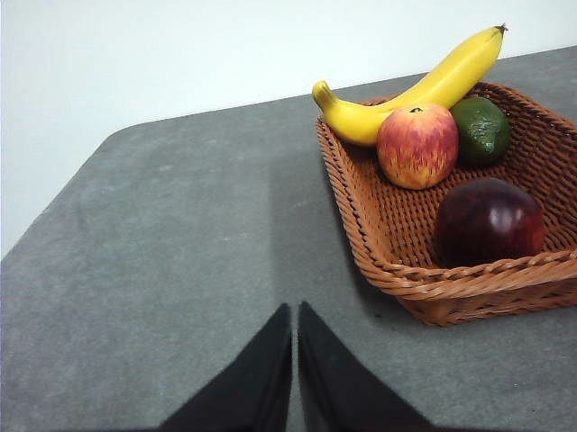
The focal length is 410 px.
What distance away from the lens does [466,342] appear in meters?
0.245

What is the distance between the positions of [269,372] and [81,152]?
2.492 ft

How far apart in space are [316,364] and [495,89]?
1.349 ft

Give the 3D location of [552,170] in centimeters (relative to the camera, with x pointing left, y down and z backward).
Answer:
(-20.4, -3.7, -32.7)

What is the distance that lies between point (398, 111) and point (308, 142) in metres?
0.190

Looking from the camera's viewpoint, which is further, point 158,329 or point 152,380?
point 158,329

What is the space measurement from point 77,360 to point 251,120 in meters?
0.457

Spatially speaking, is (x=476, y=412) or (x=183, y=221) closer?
(x=476, y=412)

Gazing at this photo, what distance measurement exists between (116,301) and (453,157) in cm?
30.6

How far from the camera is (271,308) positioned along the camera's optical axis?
294 mm

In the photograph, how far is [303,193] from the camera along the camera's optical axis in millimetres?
425

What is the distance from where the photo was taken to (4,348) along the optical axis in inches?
11.87

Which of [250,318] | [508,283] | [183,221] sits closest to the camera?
[508,283]

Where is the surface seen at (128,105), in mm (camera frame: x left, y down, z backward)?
(284, -189, -700)

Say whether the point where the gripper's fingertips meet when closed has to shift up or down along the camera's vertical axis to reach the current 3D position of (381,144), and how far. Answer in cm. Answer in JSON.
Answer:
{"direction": "up", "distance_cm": 9.4}

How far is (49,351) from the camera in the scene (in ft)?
0.959

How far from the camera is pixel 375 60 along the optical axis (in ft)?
2.302

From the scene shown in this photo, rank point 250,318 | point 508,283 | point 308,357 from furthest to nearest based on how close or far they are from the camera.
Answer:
point 250,318, point 508,283, point 308,357

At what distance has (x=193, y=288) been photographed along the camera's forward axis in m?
0.326

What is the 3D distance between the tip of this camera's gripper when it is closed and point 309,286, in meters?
0.184

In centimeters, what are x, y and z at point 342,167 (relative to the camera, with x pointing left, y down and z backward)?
(-3.7, -3.9, -32.4)

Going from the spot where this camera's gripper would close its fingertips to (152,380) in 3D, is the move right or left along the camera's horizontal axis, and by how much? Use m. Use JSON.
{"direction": "left", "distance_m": 0.090}

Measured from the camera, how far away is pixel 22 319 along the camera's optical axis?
32.7 cm

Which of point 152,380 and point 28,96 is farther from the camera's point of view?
point 28,96

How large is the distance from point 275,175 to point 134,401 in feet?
0.939

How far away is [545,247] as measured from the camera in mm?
288

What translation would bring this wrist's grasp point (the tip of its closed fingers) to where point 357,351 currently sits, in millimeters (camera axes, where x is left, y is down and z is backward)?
(-37, 53, -128)
